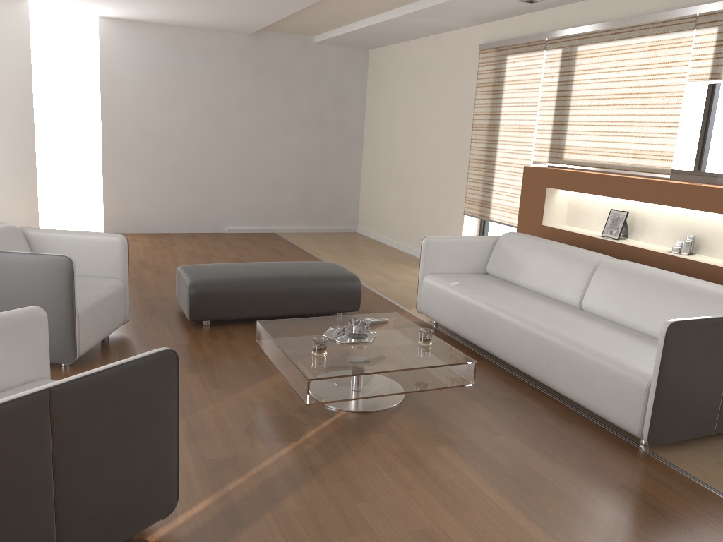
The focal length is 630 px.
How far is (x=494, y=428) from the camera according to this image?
3107 millimetres

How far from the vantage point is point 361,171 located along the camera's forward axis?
886 centimetres

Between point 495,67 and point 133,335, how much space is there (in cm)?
407

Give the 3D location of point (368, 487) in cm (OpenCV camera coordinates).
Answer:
(3, 87, 251)

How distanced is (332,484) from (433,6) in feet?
14.4

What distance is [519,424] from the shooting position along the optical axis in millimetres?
3165

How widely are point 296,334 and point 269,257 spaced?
3.55m

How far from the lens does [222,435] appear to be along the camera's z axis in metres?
2.86

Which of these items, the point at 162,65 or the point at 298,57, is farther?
the point at 298,57

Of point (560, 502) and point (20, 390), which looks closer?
point (20, 390)

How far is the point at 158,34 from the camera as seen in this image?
7.43m

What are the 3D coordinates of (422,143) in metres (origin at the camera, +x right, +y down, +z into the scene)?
(0.71, -1.48, 7.27)

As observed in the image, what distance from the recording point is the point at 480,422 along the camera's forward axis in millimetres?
3161

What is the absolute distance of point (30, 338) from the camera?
7.78 feet

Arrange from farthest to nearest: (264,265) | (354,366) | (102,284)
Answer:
(264,265) → (102,284) → (354,366)

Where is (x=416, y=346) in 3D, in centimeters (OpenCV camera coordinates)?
(29, 40, 333)

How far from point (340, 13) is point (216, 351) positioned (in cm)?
414

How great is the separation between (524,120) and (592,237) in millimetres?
1385

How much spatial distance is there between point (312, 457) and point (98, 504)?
3.33 feet

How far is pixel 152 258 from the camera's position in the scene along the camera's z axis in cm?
644

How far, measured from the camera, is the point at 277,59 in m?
8.06

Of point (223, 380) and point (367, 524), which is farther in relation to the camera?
point (223, 380)

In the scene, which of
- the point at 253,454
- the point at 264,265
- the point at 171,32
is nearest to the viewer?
the point at 253,454
